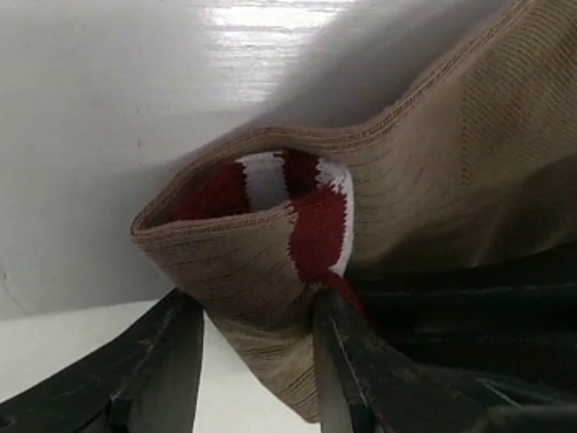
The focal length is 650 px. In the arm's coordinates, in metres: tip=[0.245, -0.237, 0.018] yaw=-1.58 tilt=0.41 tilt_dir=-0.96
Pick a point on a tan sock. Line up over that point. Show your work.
Tan sock: pixel (546, 136)
Spot straight below the gripper: (255, 299)
Gap right in the image: about 0.070 m
Gap up in the image: about 0.031 m
Image right, in the arm's axes = (cos(yaw), sin(yaw)) = (cos(-1.58), sin(-1.58)) = (-0.009, -1.000)
Image up, in the arm's axes = (-sin(yaw), cos(yaw)) = (1.000, -0.009)
Move = gap right * image right + gap up * image up = 0.070 * (-0.009, -1.000) + 0.031 * (1.000, -0.009) = (0.030, -0.070) m
Goal = tip + move = (0.245, -0.237) + (0.030, -0.070) = (0.275, -0.307) m
Length of the move = sqrt(0.030^2 + (-0.070)^2) = 0.076 m
Lined up to begin with (within 0.02 m)? 0.076 >= 0.02, so no
